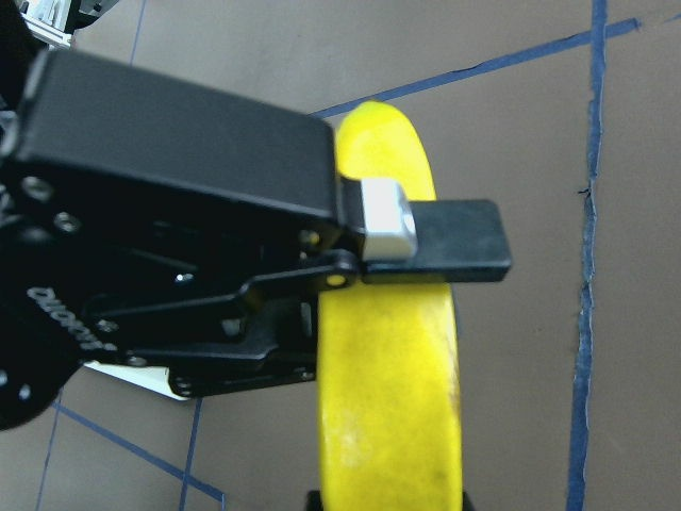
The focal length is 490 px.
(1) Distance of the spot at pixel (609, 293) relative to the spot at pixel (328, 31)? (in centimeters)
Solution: 40 cm
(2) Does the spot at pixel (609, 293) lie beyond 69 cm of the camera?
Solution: no
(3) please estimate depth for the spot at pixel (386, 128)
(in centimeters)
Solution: 14 cm
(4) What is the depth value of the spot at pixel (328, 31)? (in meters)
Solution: 0.53 m
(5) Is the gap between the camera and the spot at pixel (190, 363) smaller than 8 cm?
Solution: no
